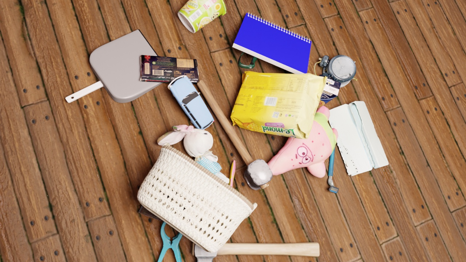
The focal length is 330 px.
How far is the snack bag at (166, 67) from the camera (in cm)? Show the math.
Endpoints: (140, 67), (198, 71)
Real size ≈ 15.5 cm
Size in pixels = √((198 − 140)² + (71 − 67)²) = 58 px
Distance from the camera = focal length × real size ÷ size in pixels = 330 × 15.5 ÷ 58 = 88.2 cm
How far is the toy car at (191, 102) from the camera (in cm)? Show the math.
Endpoints: (175, 78), (208, 127)
Real size ≈ 15.1 cm
Size in pixels = √((208 − 175)² + (127 − 78)²) = 59 px
Distance from the camera = focal length × real size ÷ size in pixels = 330 × 15.1 ÷ 59 = 84.5 cm
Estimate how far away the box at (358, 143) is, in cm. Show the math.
Endpoints: (344, 103), (369, 170)
Real size ≈ 20.2 cm
Size in pixels = √((369 − 344)² + (170 − 103)²) = 72 px
Distance from the camera = focal length × real size ÷ size in pixels = 330 × 20.2 ÷ 72 = 92.6 cm
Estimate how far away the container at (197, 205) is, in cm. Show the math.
Endpoints: (149, 170), (235, 230)
Real size ≈ 22.9 cm
Size in pixels = √((235 − 149)² + (230 − 170)²) = 105 px
Distance from the camera = focal length × real size ÷ size in pixels = 330 × 22.9 ÷ 105 = 72.0 cm
